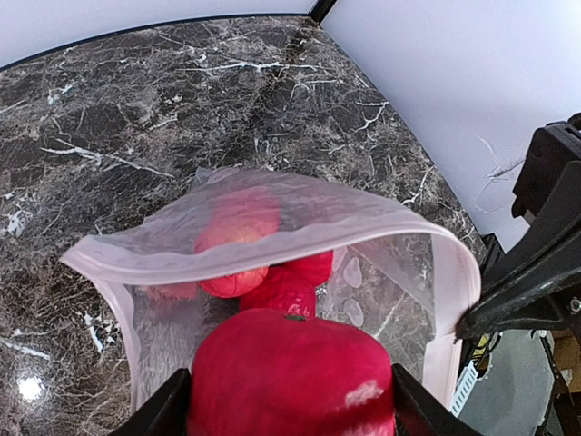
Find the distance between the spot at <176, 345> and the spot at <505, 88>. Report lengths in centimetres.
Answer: The Euclidean distance from the spot at <176, 345> to the spot at <505, 88> measures 71.9 centimetres.
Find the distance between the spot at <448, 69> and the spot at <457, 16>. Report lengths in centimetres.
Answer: The Euclidean distance from the spot at <448, 69> to the spot at <457, 16> measures 12.4 centimetres.
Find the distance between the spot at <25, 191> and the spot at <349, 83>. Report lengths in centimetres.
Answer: The Euclidean distance from the spot at <25, 191> to the spot at <349, 83> measures 59.3 centimetres.
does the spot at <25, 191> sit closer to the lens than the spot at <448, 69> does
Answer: yes
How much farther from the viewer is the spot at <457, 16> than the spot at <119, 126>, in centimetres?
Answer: The extra depth of the spot at <457, 16> over the spot at <119, 126> is 15.3 centimetres.
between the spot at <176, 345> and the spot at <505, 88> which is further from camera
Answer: Of the spot at <176, 345> and the spot at <505, 88>, the more remote from the camera is the spot at <505, 88>.
